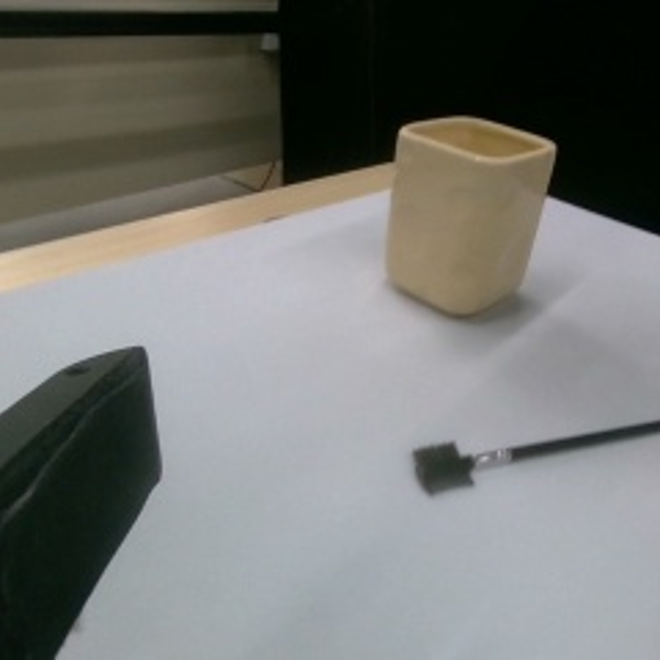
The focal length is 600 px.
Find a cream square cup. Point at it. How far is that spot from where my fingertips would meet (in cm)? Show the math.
Where the fingertips would meet: pixel (428, 369), depth: about 11.4 cm
Cream square cup: pixel (468, 213), depth: about 35.6 cm
Forward = object depth - fingertip depth = 35.6 - 11.4 = 24.2 cm
Right of the fingertips: about 4.5 cm
Down from the fingertips: about -7.7 cm
Total distance = sqrt(forward^2 + right^2 + down^2) = sqrt(24.2^2 + 4.5^2 + (-7.7)^2) = 25.8 cm
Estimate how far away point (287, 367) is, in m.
0.34
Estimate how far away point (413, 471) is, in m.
0.28
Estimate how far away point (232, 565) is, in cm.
23.1
